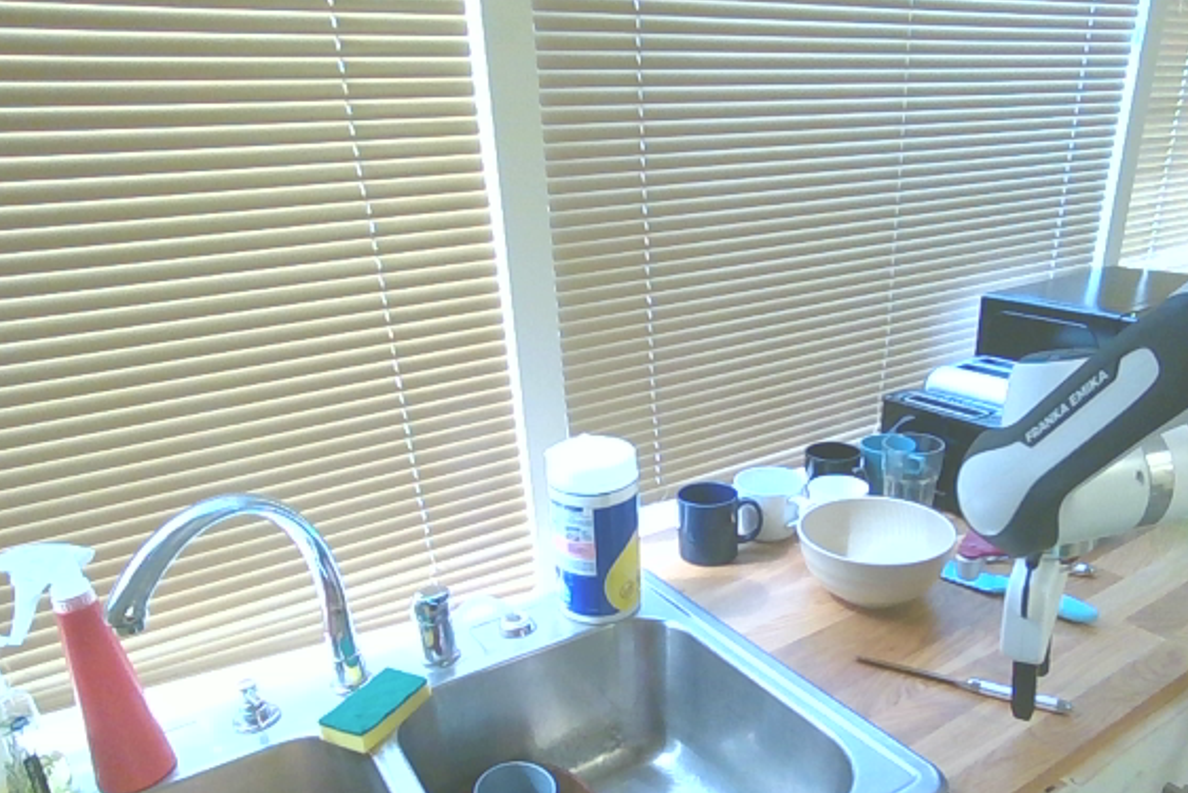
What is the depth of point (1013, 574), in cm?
72.4
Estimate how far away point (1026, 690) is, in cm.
78.2
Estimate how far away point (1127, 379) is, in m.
0.51
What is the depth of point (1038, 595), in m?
0.70
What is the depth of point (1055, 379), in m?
0.68
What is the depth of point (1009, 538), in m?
0.62
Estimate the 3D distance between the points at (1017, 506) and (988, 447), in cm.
5.1
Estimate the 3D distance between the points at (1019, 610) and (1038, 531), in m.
0.13
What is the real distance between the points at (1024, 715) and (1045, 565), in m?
0.17
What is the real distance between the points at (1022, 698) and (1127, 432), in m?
0.37
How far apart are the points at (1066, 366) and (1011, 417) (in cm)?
6.1
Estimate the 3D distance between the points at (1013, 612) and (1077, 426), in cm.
22.7
